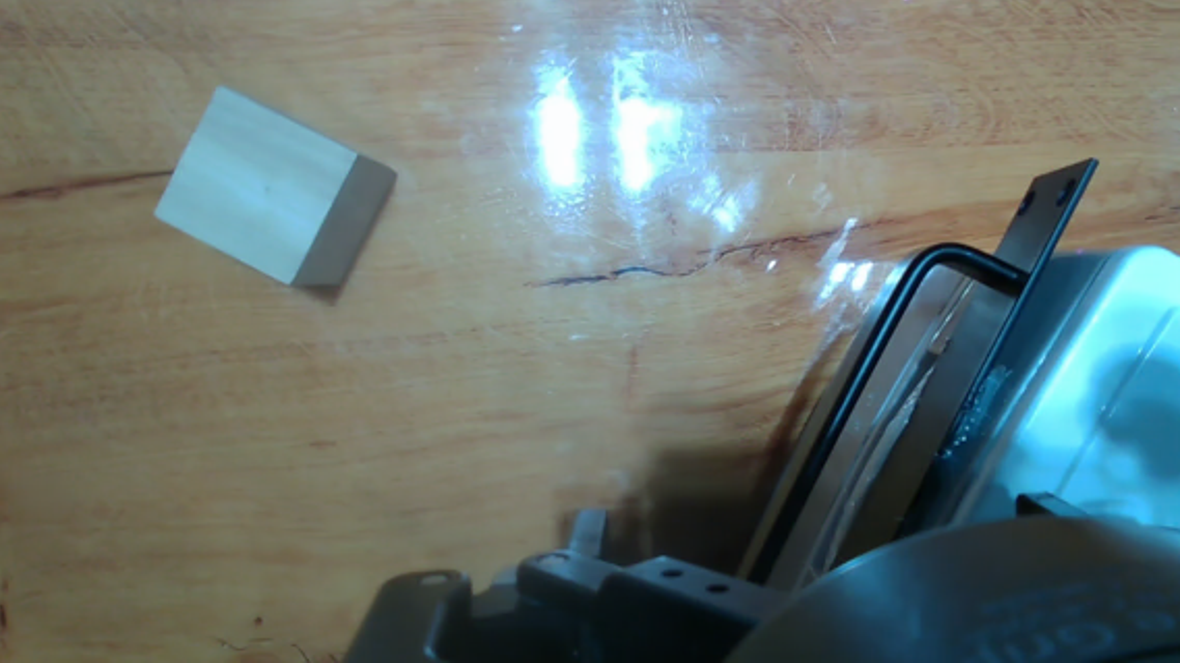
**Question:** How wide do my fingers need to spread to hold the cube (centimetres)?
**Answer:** about 7.9 cm

